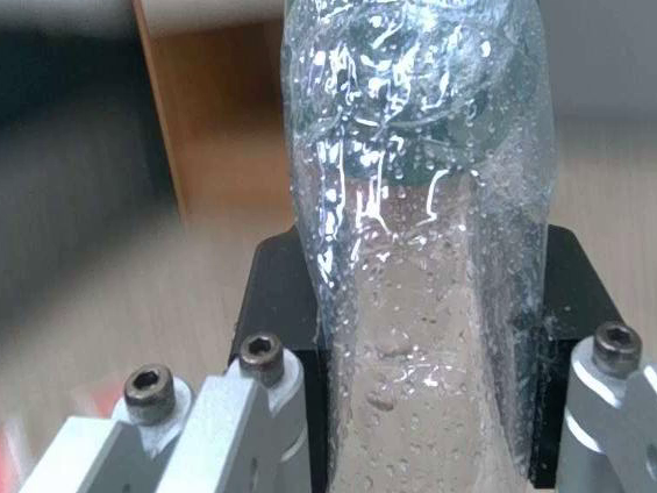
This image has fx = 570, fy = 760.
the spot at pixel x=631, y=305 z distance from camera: 57 centimetres.
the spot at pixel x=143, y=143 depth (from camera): 92 centimetres.
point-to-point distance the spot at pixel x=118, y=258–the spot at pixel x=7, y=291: 16 centimetres.
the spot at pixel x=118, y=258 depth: 91 centimetres.
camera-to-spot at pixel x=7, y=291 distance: 82 centimetres.
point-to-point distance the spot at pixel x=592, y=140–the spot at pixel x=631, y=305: 34 centimetres.
